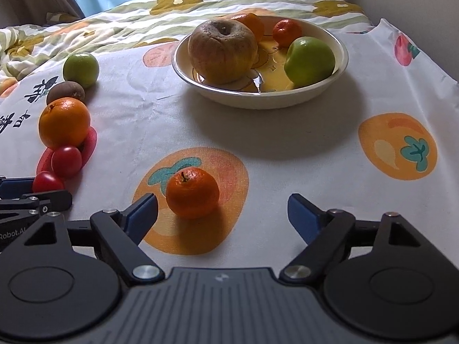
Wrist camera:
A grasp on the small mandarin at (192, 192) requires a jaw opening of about 3.7 cm.
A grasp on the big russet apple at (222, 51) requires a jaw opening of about 7.1 cm.
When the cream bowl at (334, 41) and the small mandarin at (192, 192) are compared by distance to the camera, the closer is the small mandarin.
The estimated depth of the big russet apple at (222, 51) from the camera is 23.5 cm.
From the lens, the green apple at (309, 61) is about 23.1 cm away.
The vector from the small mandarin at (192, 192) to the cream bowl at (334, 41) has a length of 24.4 cm.
